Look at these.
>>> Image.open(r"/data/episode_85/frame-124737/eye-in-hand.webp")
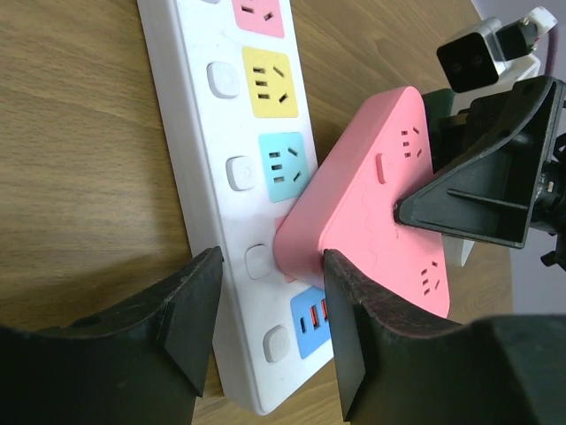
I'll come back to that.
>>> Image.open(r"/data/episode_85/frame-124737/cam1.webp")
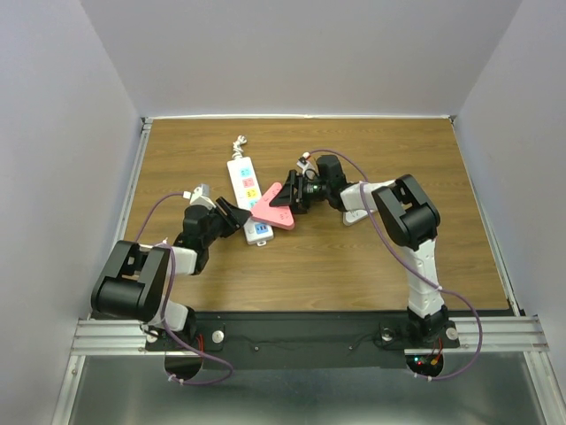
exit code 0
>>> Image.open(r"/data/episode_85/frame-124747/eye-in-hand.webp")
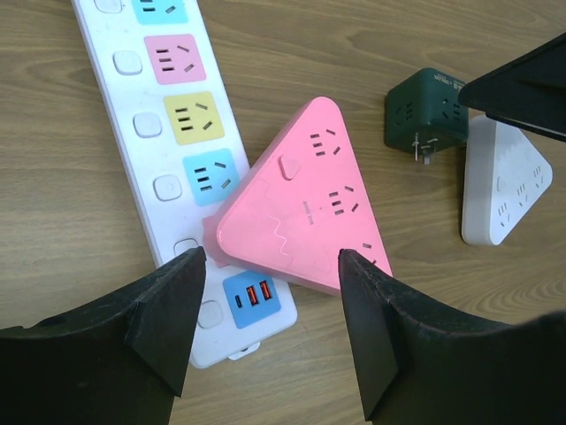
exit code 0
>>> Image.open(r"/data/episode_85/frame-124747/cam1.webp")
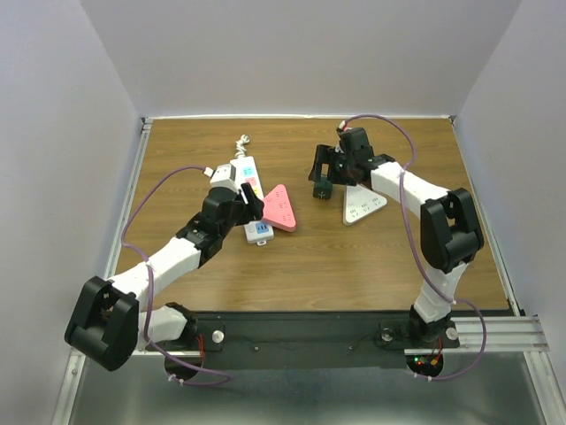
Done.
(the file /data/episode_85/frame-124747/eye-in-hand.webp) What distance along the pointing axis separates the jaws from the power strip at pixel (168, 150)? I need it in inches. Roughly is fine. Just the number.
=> 4
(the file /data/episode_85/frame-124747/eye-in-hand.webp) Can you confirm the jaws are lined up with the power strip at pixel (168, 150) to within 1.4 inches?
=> No.
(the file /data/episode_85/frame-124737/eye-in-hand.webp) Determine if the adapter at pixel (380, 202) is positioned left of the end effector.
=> No.
